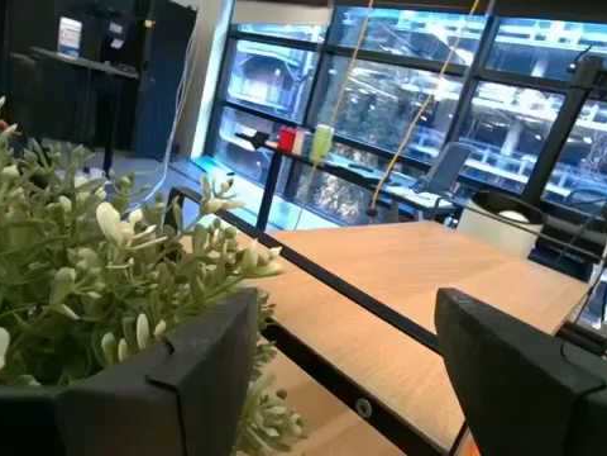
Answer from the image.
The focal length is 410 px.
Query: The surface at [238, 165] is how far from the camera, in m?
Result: 4.382m
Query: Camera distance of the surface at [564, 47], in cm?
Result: 303.1cm
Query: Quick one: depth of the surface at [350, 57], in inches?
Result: 145.6in
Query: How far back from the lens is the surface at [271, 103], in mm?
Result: 4122mm
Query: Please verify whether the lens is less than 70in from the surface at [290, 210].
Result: No
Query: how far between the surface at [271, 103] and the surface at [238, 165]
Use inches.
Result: 29.1in
